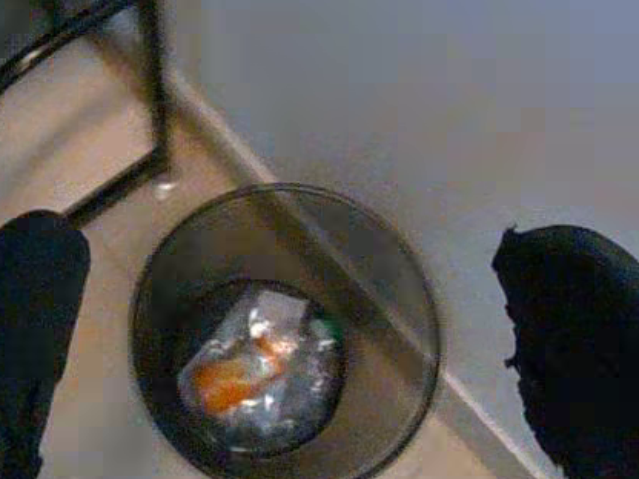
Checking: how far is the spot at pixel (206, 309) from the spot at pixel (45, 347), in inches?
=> Looks like 25.8 in.
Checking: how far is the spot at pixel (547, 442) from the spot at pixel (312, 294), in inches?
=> Looks like 25.7 in.
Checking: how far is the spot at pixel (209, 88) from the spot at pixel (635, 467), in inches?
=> Looks like 24.8 in.
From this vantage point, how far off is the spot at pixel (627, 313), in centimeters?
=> I'd estimate 8.0 cm.
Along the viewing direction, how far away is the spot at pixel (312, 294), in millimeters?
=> Close to 743 mm.
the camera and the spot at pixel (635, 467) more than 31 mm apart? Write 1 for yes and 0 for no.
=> 1
